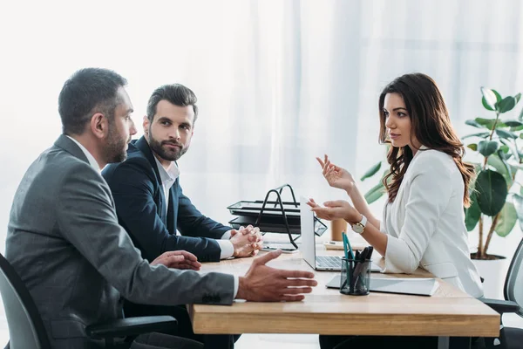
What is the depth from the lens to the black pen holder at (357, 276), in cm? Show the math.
Edges: (355, 259), (355, 295)
Real size across the view: about 9.5 cm
Size in the image = 295 - 259 = 36 px
Focal length: about 1190 px
Distance from the camera = focal length * real size / size in the image = 1190 * 9.5 / 36 = 314.0 cm
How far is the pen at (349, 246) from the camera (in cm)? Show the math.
Edges: (345, 232), (350, 259)
Real size across the view: about 7.2 cm
Size in the image = sqrt((350 - 345)^2 + (259 - 232)^2) = 27 px
Distance from the camera = focal length * real size / size in the image = 1190 * 7.2 / 27 = 317.3 cm
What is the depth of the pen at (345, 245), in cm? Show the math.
Edges: (344, 232), (348, 258)
Real size across the view: about 7.1 cm
Size in the image = sqrt((348 - 344)^2 + (258 - 232)^2) = 26 px
Distance from the camera = focal length * real size / size in the image = 1190 * 7.1 / 26 = 325.0 cm
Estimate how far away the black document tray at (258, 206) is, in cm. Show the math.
Edges: (227, 208), (299, 206)
Real size across the view: about 24.5 cm
Size in the image = sqrt((299 - 227)^2 + (208 - 206)^2) = 72 px
Distance from the camera = focal length * real size / size in the image = 1190 * 24.5 / 72 = 404.9 cm
